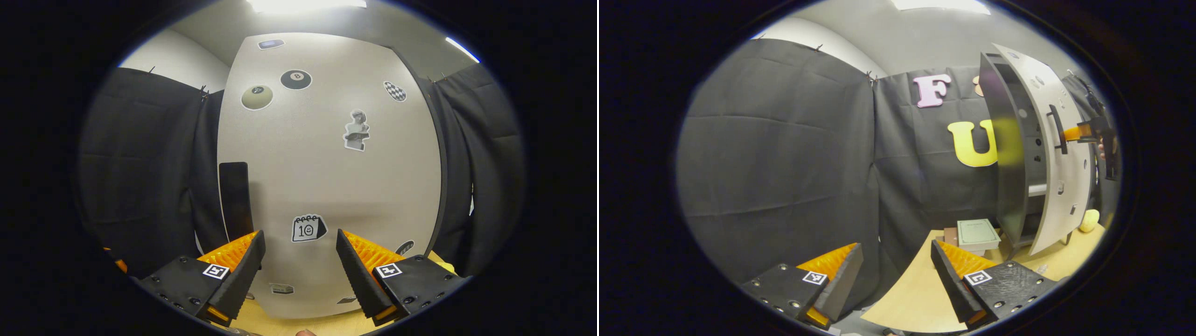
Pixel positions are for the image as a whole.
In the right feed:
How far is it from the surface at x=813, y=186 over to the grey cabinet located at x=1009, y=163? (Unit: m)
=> They're about 0.86 m apart.
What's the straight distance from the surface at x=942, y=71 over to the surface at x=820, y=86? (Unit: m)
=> Best guess: 0.95 m.
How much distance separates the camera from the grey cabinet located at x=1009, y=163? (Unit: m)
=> About 0.49 m.
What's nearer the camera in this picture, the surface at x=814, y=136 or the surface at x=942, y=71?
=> Going with the surface at x=814, y=136.
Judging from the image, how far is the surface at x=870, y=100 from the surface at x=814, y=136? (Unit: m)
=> Straight line: 0.68 m.
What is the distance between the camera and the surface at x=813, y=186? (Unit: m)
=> 0.60 m or so.
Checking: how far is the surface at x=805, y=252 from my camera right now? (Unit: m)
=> 0.47 m from the camera.
